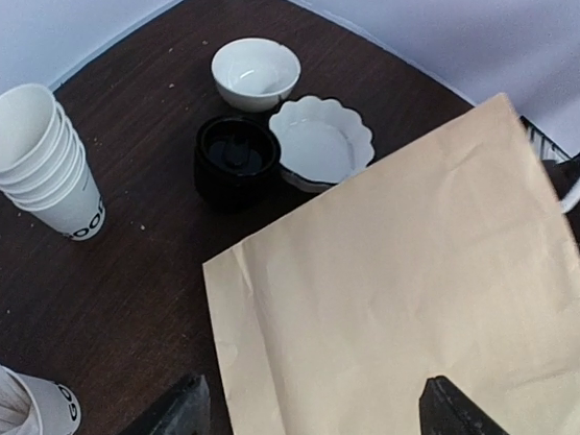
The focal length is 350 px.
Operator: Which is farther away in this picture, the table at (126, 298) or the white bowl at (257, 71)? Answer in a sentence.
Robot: Between the table at (126, 298) and the white bowl at (257, 71), the object deeper in the scene is the white bowl.
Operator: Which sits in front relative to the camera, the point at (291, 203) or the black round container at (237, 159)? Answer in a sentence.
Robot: For the point at (291, 203) versus the black round container at (237, 159), closer to the camera is the black round container at (237, 159).
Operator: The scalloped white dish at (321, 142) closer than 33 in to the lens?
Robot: yes
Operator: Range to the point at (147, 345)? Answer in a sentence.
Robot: The camera is separated from the point at (147, 345) by 331 mm.
